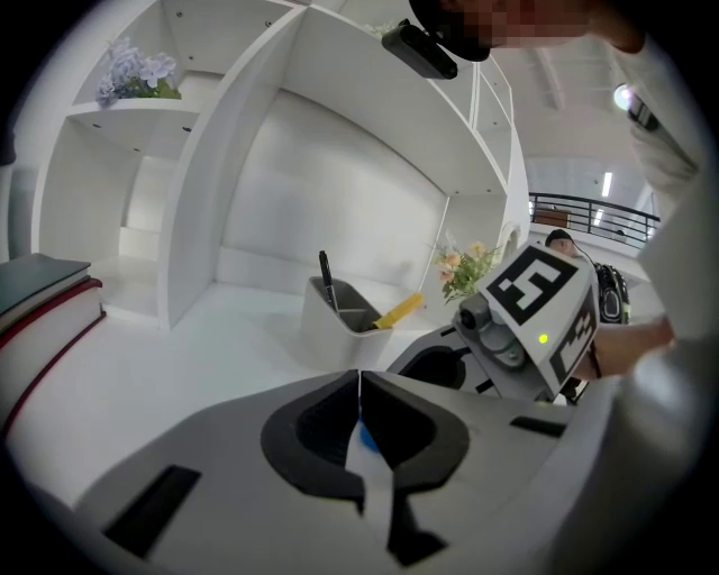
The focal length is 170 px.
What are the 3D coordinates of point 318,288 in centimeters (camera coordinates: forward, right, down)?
(26.0, -6.6, 0.0)

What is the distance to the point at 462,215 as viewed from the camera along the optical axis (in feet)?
1.86

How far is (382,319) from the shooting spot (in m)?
0.23

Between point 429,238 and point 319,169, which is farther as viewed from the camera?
point 429,238

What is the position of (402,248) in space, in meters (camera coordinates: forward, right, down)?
(0.594, 0.153, -0.142)

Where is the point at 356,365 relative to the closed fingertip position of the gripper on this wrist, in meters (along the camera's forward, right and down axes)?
(0.087, -0.013, 0.042)

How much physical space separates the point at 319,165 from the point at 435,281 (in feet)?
1.86

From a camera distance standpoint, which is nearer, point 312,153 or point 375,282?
point 312,153

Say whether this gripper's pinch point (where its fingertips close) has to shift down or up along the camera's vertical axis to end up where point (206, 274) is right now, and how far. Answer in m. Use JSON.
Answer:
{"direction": "up", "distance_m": 0.079}

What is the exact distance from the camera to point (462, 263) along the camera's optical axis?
1.223ft

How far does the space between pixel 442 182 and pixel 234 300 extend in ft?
2.42

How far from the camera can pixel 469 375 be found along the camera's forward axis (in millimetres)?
107

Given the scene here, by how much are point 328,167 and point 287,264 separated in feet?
0.92

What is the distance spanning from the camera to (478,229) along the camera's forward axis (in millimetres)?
515

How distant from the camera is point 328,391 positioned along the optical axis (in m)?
0.08

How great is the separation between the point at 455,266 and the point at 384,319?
256 mm

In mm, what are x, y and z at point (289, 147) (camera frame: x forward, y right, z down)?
(328, -175, -345)

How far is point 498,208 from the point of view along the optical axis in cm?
45.4

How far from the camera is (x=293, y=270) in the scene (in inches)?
16.32

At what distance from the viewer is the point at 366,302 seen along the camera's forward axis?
0.28 metres

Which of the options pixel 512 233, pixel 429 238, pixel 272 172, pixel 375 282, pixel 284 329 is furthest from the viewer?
pixel 512 233

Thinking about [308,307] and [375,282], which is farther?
[375,282]

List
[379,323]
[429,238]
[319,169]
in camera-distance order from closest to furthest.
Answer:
[379,323]
[319,169]
[429,238]

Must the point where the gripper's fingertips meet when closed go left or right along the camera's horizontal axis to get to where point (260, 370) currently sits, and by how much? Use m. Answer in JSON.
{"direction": "left", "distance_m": 0.116}

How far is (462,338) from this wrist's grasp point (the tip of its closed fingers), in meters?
0.09

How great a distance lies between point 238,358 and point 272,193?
1.211ft

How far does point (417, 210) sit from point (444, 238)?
0.540 feet
